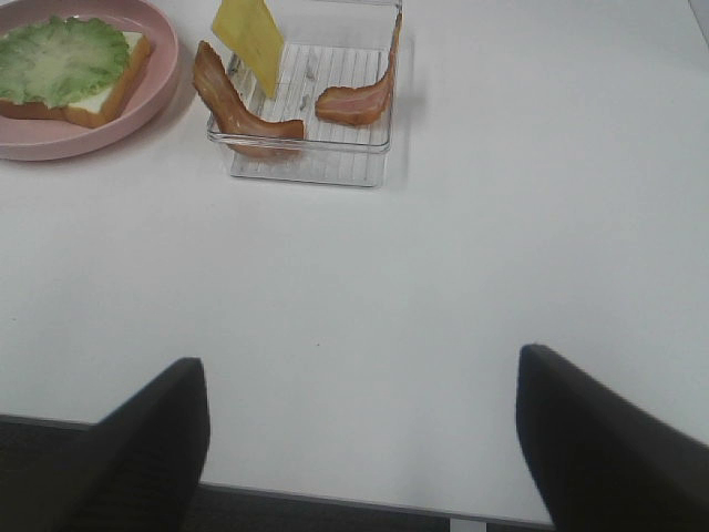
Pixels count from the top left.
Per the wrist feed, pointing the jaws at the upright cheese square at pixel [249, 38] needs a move up.
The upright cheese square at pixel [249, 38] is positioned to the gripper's left.
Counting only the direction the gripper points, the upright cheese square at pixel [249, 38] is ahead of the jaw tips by 0.39 m.
